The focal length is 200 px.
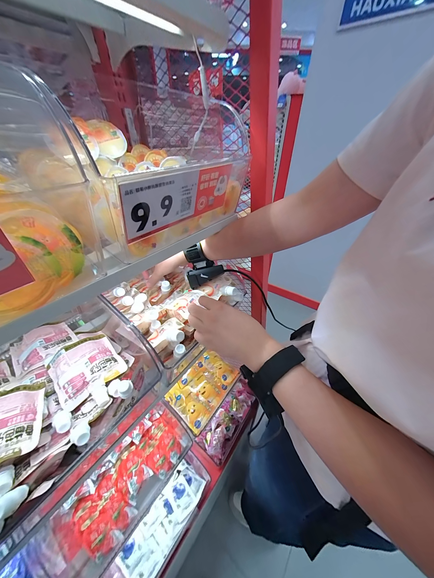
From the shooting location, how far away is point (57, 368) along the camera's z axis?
30.6 cm

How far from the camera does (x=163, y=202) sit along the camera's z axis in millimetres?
209

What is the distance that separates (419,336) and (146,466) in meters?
0.56

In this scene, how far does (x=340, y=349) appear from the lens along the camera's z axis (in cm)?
19.0

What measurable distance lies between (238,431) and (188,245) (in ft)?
2.05

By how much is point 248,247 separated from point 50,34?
22.86 inches

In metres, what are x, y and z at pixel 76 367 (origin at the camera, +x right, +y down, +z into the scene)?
(-0.219, 0.123, 0.305)

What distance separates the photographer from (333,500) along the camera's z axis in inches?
9.46

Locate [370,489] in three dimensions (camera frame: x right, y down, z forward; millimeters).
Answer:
(120, 157, 154)

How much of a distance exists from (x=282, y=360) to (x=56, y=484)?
0.888 ft

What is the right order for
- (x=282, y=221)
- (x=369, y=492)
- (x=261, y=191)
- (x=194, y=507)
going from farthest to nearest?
(x=194, y=507) → (x=261, y=191) → (x=282, y=221) → (x=369, y=492)

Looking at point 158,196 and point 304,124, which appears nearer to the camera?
point 158,196

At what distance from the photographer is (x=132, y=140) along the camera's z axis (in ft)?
1.49

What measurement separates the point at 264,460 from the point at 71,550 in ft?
1.28

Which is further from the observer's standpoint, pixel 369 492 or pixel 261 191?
pixel 261 191

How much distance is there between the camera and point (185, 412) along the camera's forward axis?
0.53m

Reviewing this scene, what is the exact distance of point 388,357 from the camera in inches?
6.09

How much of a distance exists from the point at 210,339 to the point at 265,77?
0.36m

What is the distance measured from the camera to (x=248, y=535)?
2.562 ft

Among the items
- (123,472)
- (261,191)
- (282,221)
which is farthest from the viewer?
(123,472)

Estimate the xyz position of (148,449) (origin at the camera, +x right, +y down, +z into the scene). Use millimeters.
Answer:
(-159, 372, 455)

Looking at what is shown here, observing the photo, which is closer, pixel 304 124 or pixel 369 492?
pixel 369 492

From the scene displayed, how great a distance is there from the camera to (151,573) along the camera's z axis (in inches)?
17.19
